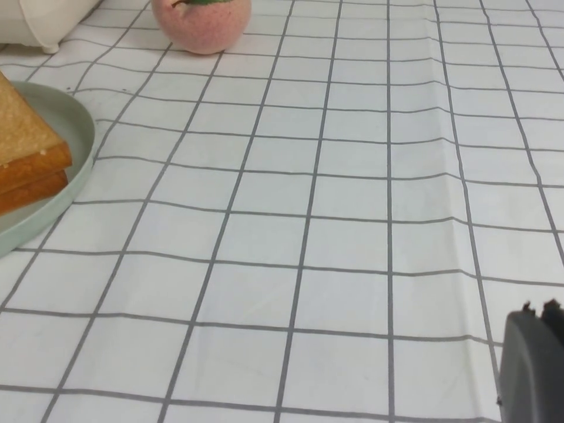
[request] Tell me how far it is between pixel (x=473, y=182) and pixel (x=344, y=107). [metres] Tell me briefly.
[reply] The 3D distance between pixel (x=473, y=182) and pixel (x=344, y=107) comes to 0.12 metres.
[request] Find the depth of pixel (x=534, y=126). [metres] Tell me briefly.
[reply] The camera is separated from pixel (x=534, y=126) by 0.37 metres.
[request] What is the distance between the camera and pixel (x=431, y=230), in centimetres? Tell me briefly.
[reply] From the viewpoint of this photo, pixel (x=431, y=230) is 29 centimetres away.
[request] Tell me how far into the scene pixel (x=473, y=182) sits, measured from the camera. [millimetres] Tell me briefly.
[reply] Seen from the camera, pixel (x=473, y=182) lies at a depth of 325 millimetres.
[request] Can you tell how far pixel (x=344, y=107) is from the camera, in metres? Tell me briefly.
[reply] Relative to the camera, pixel (x=344, y=107) sits at a depth of 0.40 metres.
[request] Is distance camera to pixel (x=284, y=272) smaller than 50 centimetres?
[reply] yes
